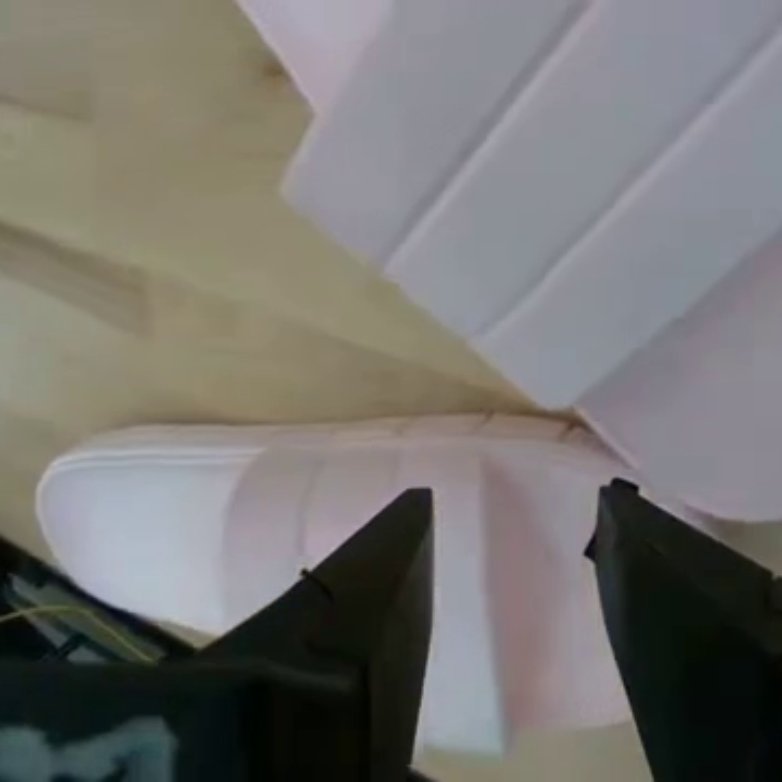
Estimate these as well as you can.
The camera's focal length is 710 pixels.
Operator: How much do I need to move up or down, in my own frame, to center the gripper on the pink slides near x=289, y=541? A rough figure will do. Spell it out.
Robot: Down four centimetres.
